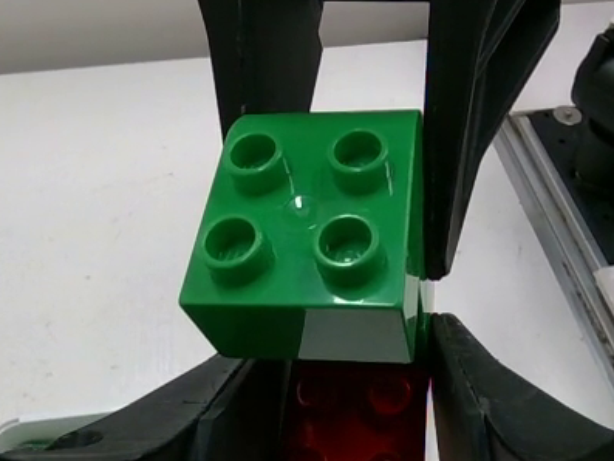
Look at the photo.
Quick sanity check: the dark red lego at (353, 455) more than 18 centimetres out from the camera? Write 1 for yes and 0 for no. 0
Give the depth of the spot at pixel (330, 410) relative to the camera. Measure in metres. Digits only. 0.123
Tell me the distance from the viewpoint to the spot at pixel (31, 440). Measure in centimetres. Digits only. 37.8
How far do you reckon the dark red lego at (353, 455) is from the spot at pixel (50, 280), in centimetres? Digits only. 43.5
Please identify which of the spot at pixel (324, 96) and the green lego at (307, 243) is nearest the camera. green lego at (307, 243)
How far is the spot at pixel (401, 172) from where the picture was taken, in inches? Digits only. 3.7
